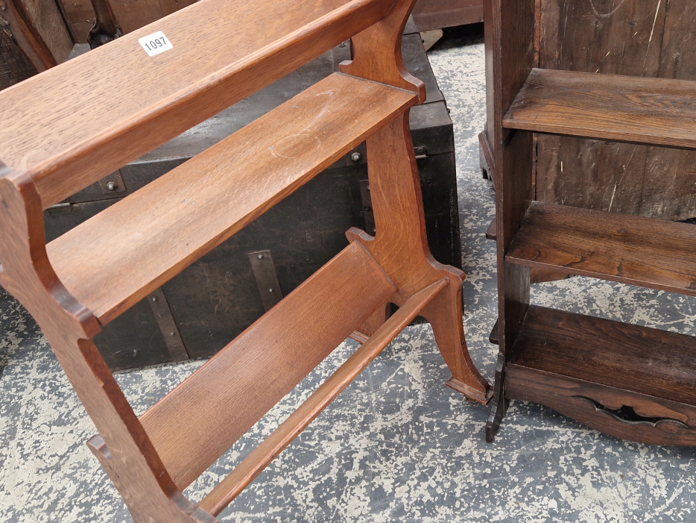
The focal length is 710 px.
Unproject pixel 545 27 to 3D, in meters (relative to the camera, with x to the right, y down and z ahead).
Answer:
(0.47, -0.55, 1.67)

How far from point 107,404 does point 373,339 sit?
0.58 metres

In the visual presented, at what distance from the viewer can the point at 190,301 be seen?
1.92 metres

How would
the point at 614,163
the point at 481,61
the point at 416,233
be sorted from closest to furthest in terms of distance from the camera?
the point at 416,233 → the point at 614,163 → the point at 481,61

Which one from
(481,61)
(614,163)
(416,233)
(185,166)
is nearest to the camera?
(185,166)

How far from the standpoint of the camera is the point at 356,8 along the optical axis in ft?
3.76

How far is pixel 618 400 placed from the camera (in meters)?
1.52

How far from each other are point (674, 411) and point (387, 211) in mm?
778

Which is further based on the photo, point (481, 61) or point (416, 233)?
point (481, 61)

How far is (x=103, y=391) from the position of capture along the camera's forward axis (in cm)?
109

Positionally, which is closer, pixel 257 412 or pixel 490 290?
pixel 257 412

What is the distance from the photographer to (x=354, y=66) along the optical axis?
147 cm

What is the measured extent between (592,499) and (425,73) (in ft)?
3.75

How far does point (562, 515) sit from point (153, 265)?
102 centimetres

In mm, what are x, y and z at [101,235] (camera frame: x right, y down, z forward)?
(-383, -40, 1171)

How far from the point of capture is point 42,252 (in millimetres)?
943

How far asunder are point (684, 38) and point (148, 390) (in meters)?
1.66

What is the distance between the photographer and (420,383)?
6.15 ft

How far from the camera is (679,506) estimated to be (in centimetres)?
148

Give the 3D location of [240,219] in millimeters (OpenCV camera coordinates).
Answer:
(-166, -65, 1146)

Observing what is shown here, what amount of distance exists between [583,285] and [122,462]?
137 centimetres

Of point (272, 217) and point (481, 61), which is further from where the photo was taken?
point (481, 61)

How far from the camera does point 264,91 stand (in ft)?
6.27
